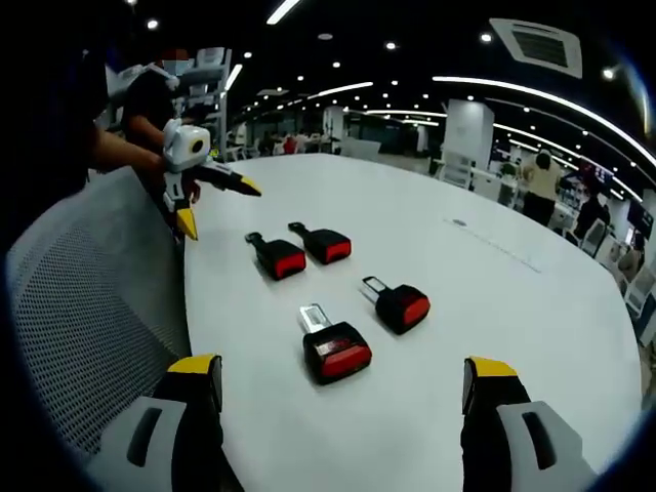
**Question:** Pixel (434, 201) is how far from the camera (cm)? Round it. Spell it out.
**Answer:** Seventy centimetres.

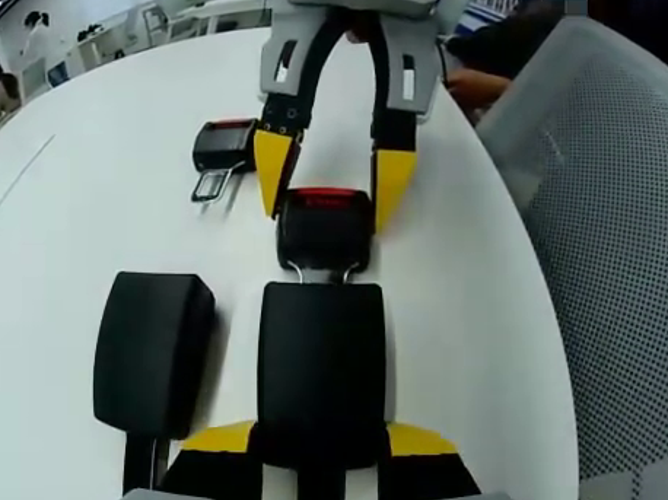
**Question:** Pixel (146, 292) is how far from the camera (cm)? Round it. Spell it out.
**Answer:** Twelve centimetres.

